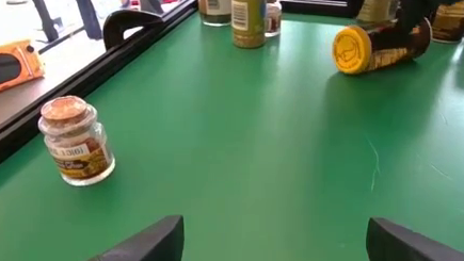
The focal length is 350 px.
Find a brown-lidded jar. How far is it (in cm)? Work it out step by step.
Position in the image: (76, 140)
Edges: (58, 98), (94, 182)
Apparent size = sqrt((94 - 58)**2 + (182 - 98)**2) = 91 px
Physical size ~ 6.5 cm
Distance from the camera = focal length * physical size / apparent size = 350 * 6.5 / 91 = 25.0 cm
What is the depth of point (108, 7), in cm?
270.4
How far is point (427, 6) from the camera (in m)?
0.322
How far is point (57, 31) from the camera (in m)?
2.574
